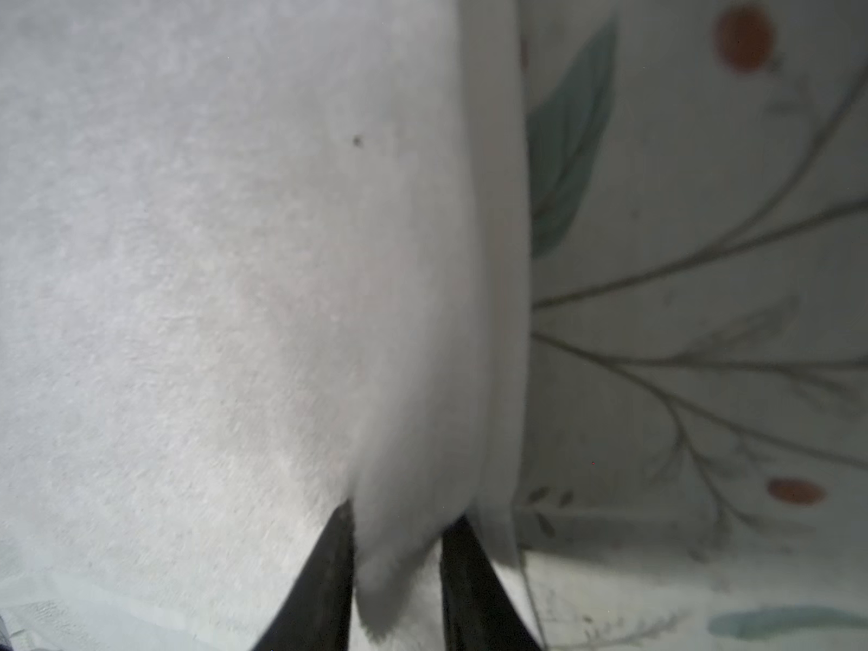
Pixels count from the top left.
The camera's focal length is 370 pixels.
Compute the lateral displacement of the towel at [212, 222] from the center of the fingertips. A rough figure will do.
left by 0.04 meters
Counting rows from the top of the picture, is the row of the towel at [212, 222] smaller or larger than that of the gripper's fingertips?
smaller
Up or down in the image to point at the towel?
up
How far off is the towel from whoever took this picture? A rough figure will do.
0.07 meters
